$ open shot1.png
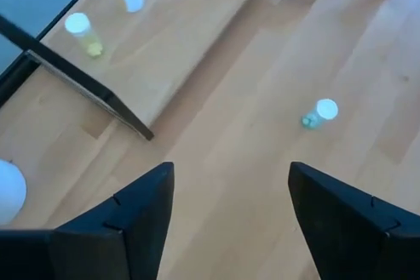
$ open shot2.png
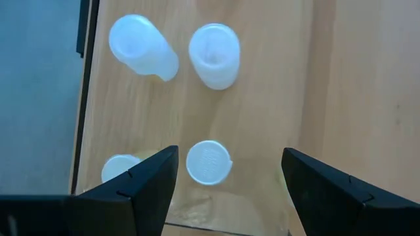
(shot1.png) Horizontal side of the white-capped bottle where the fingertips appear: right
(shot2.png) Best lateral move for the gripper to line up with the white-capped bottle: left.
